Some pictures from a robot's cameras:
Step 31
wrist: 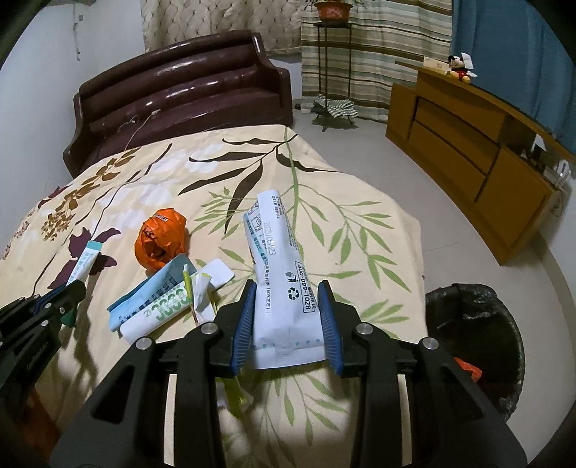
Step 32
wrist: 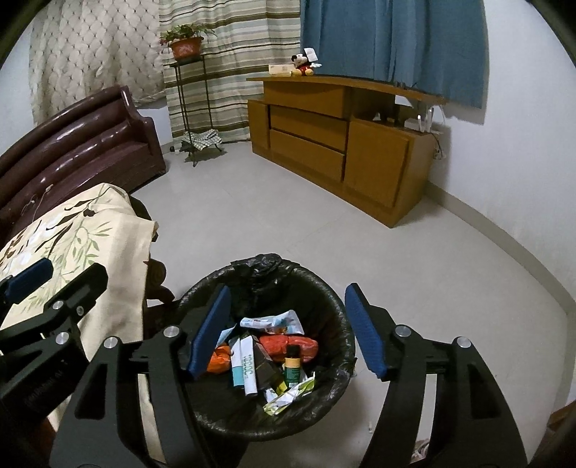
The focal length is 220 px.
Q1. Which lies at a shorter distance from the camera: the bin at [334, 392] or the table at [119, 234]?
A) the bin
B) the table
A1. A) the bin

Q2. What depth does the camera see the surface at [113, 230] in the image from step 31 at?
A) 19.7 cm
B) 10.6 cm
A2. A) 19.7 cm

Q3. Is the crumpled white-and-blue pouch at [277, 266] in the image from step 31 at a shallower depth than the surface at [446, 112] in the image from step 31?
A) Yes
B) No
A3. A) Yes

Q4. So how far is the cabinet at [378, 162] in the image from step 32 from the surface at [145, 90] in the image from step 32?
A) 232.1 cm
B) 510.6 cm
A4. A) 232.1 cm

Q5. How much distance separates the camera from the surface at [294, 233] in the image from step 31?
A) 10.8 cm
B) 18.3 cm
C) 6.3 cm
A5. B) 18.3 cm

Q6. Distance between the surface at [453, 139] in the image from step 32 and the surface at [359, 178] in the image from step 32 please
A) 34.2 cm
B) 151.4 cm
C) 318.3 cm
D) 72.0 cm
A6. D) 72.0 cm

